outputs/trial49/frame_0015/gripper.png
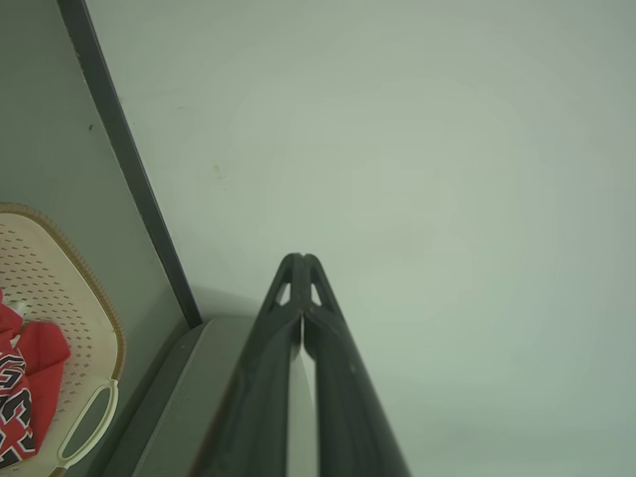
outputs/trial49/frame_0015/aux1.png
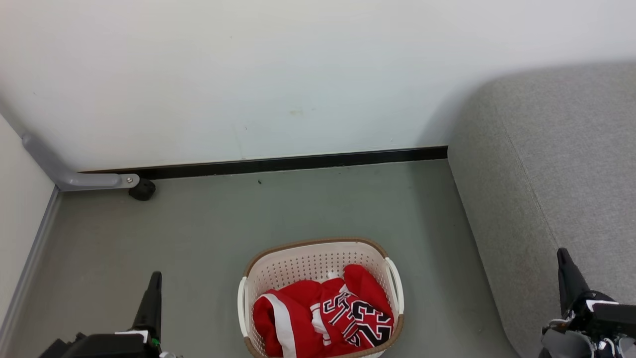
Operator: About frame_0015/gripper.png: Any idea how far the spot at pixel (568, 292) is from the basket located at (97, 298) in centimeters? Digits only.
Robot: 89.4
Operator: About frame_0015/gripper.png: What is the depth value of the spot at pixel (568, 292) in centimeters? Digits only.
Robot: 70.7
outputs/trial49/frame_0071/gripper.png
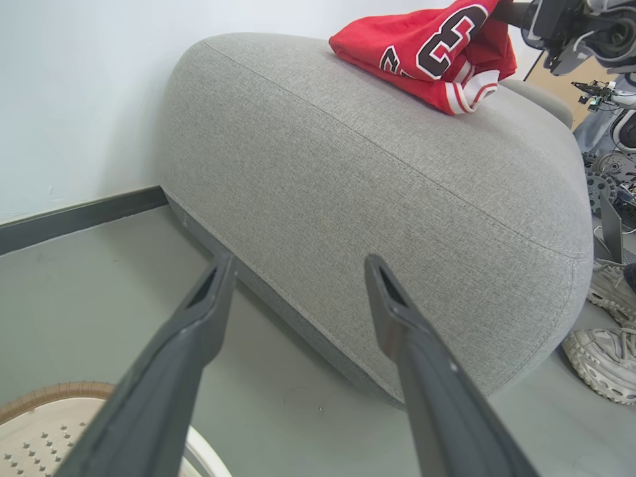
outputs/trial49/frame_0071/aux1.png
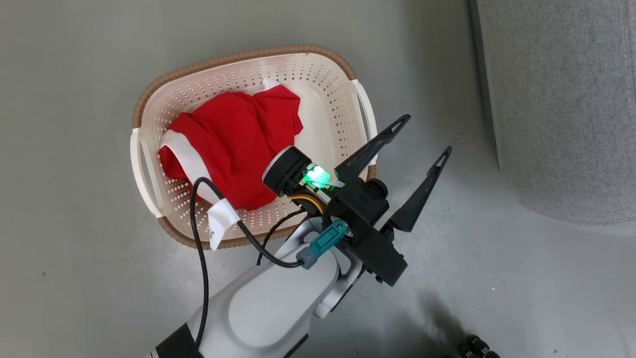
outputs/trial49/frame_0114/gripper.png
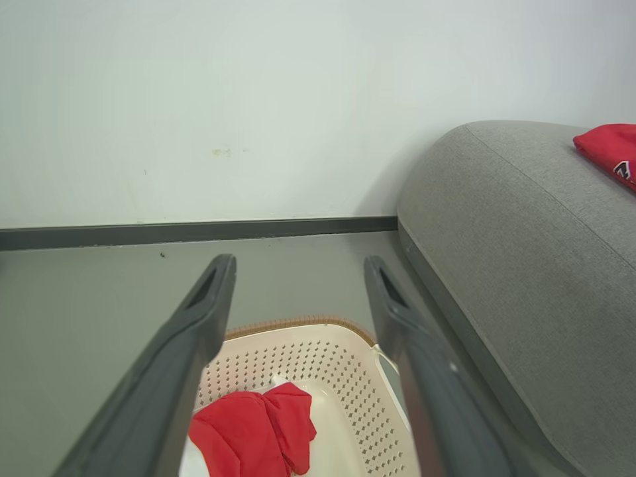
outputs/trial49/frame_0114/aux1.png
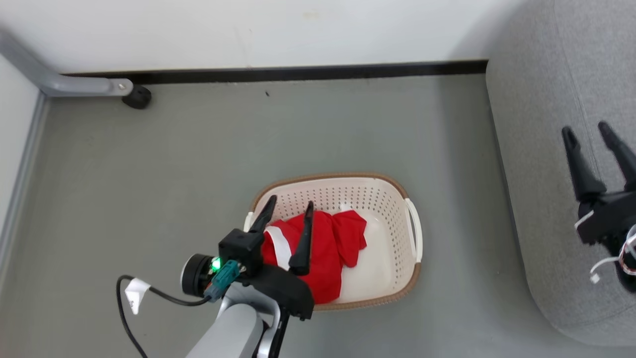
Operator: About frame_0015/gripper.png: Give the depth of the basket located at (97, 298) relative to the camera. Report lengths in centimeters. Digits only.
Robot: 39.0
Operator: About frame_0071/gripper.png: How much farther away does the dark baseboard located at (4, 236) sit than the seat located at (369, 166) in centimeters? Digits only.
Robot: 9.6
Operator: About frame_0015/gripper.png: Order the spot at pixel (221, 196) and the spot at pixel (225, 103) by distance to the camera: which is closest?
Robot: spot at pixel (225, 103)
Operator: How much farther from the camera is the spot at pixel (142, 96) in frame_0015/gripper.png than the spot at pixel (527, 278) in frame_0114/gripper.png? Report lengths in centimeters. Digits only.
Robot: 12.7
